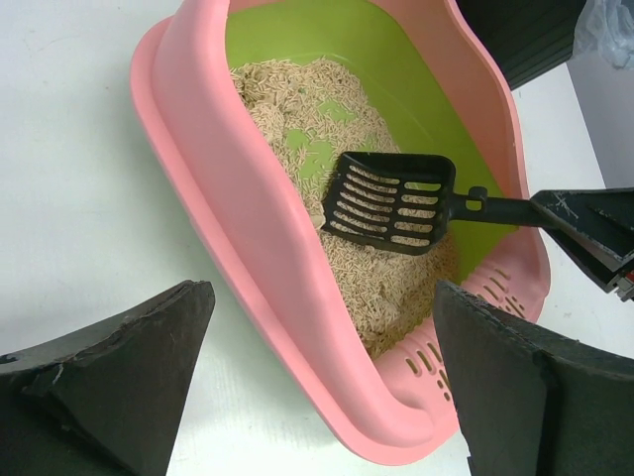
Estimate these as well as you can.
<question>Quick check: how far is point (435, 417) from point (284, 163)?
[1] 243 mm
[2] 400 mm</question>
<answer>1</answer>
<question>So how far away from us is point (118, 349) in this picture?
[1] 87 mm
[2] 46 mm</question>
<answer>1</answer>
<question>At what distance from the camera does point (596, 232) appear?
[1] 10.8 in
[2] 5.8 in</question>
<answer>1</answer>
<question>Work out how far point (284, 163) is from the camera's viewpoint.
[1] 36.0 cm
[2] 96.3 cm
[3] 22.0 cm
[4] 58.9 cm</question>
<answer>1</answer>
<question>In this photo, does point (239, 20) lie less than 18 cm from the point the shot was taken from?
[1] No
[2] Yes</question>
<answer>1</answer>
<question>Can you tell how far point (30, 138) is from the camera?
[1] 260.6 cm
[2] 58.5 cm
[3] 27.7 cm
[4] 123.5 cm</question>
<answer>3</answer>
